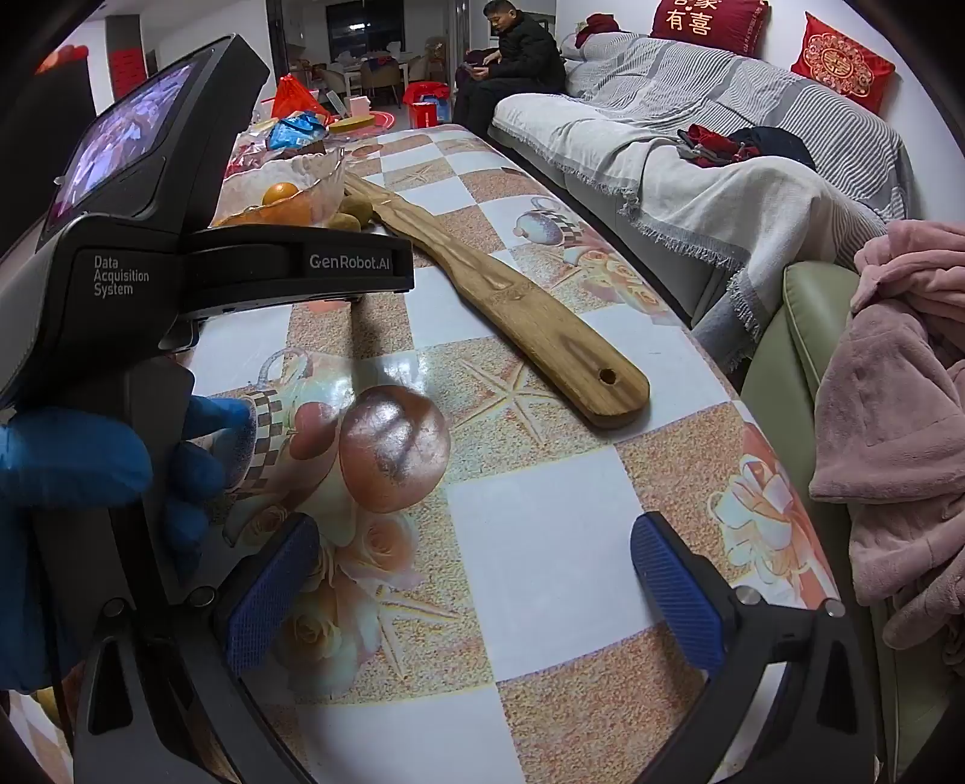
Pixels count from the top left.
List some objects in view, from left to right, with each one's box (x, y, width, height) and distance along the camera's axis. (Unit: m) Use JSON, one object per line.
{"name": "orange fruit", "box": [262, 182, 37, 24], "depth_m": 0.221}
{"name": "blue plastic bag", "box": [268, 112, 60, 38], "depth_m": 0.670}
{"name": "green kiwi fruit", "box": [338, 195, 35, 32], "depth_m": 0.218}
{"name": "wooden spatula", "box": [346, 173, 304, 255], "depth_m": 0.130}

